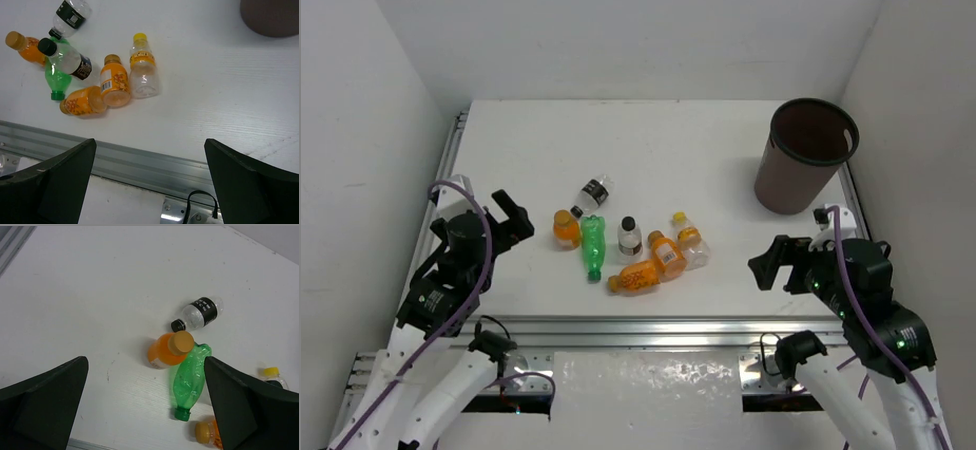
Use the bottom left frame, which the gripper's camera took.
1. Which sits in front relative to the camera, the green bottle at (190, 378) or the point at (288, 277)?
the green bottle at (190, 378)
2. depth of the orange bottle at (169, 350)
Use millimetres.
325 mm
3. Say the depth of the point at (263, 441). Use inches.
3 in
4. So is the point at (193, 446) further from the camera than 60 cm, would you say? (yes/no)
no
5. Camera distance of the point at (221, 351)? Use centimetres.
47 cm
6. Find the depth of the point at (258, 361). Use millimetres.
490 mm
